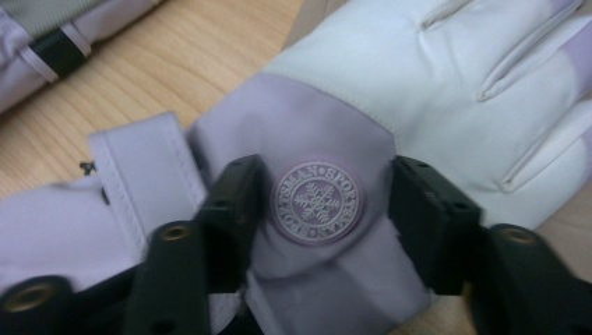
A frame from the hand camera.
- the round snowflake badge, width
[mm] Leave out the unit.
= 25
